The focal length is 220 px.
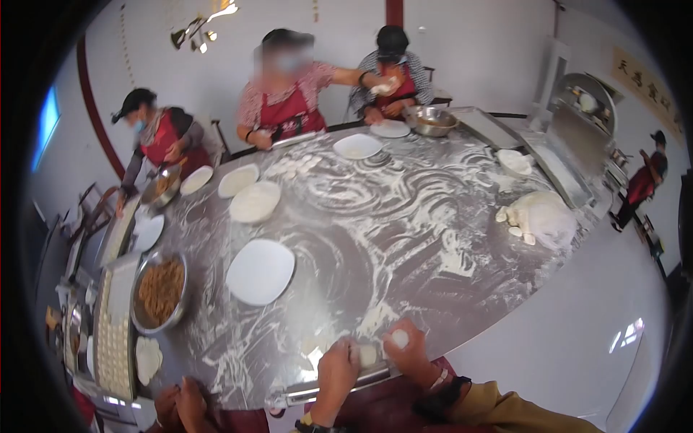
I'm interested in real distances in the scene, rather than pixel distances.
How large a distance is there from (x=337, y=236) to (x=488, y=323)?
17.42 inches

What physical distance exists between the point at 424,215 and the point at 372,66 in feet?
2.746

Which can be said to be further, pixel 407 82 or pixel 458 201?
pixel 407 82

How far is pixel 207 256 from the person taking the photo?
1.839ft

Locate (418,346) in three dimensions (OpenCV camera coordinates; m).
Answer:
(0.095, 0.197, 0.312)

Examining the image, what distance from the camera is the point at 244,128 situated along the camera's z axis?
2.951ft

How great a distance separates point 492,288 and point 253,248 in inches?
25.39

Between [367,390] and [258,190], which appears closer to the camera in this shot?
[367,390]

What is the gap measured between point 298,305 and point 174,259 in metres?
0.458

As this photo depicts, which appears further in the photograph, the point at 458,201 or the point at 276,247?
the point at 458,201

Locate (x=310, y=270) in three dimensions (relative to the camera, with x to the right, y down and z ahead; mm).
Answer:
(-121, 112, 526)

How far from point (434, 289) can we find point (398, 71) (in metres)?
1.040

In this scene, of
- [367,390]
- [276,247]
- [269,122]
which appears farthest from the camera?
[269,122]

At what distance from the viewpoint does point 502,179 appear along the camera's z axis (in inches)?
28.43

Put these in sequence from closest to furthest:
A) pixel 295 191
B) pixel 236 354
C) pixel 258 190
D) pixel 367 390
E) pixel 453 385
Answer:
pixel 453 385, pixel 236 354, pixel 367 390, pixel 258 190, pixel 295 191

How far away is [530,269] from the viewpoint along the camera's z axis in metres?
0.476

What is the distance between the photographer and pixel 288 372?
370 mm

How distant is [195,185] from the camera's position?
776 mm

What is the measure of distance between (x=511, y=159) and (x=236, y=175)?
3.570 feet

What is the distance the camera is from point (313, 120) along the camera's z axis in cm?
109.6

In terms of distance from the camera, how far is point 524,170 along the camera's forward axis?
0.681m

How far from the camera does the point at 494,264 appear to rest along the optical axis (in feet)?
1.656

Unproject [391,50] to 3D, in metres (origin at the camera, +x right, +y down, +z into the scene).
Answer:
(0.144, -0.786, 0.763)
